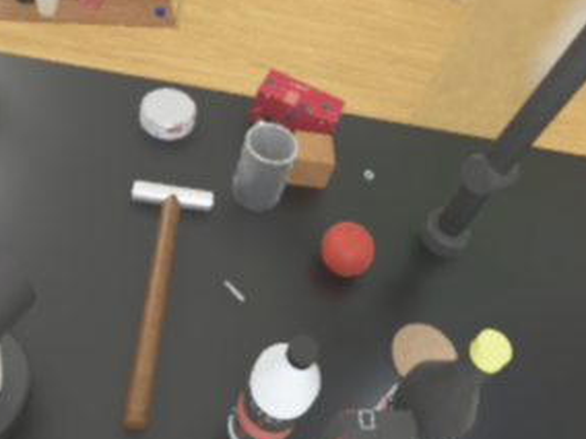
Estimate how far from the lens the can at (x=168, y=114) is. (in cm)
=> 98.8 centimetres
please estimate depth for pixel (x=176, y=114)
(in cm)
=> 99.2 centimetres
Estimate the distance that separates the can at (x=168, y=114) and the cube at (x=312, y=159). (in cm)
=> 23.6 centimetres
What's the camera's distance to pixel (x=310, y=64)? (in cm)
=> 262.0 centimetres
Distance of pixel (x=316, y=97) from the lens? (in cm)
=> 104.1 centimetres
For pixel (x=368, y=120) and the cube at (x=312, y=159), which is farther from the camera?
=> pixel (x=368, y=120)
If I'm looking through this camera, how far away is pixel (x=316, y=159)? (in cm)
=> 97.5 centimetres
